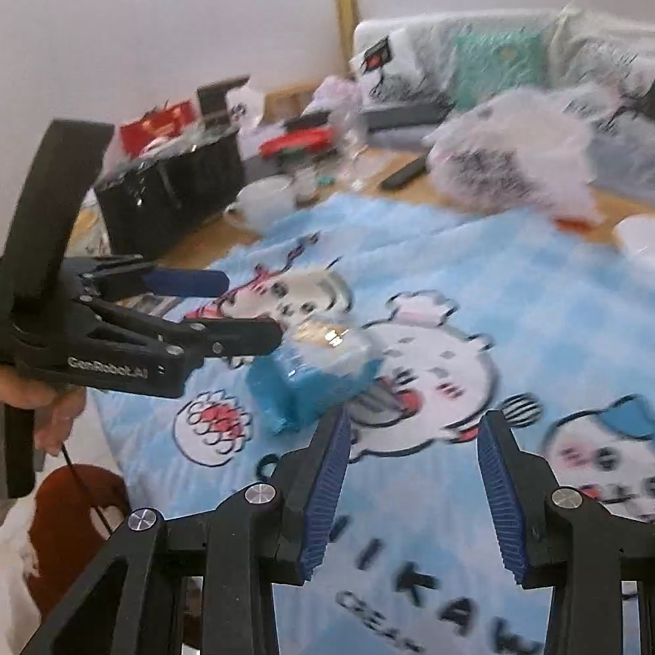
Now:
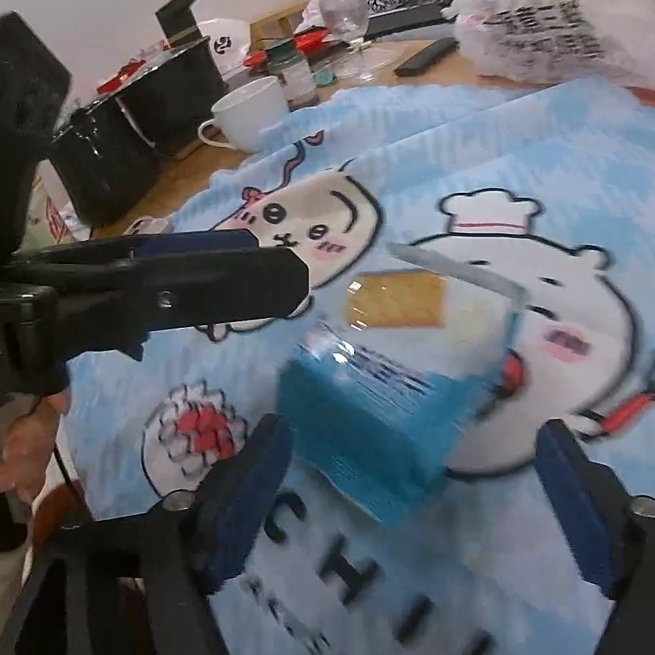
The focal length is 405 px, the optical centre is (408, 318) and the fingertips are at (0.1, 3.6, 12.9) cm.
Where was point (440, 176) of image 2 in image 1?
[395, 279]
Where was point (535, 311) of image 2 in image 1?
[434, 372]
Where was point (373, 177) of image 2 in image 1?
[350, 275]
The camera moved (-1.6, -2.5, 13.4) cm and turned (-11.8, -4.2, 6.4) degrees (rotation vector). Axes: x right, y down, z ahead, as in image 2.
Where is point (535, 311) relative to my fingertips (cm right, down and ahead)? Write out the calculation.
Match in image 1: (434, 372)
Lens distortion: small
Corrected for the turn = (434, 372) rotated by (11.8, 4.2, -6.4) degrees = (465, 284)
Parallax in x = 465 - 535 = -70 px
Pixels from centre = 465 - 408 = 57 px
Depth = (focal length · move right - pixels from centre · move ahead) / parallax = (405 · (-1.6) - 57 · 13.4) / (-70) = (-648 - 763.8) / (-70) = -1411.8 / (-70) = 20.2 cm
Right of the camera ≈ 6.5 cm
Down from the camera ≈ -0.4 cm
From the fingertips = (right, down, depth) - fingertips = (6.5, -0.4, 20.2) - (0.1, 3.6, 12.9) = (6.4, -4.0, 7.3) cm
Would closing now pinch that exact spot? no
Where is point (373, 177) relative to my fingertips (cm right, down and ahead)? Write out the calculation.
Match in image 1: (350, 275)
Lens distortion: too large to triangulate
Depth by eye ≈ 28.0 cm
Right of the camera ≈ -2.5 cm
Down from the camera ≈ -10.3 cm
From the fingertips = (right, down, depth) - fingertips = (-2.5, -10.3, 28.0) - (0.1, 3.6, 12.9) = (-2.6, -13.9, 15.1) cm
Would closing now pinch that exact spot? no
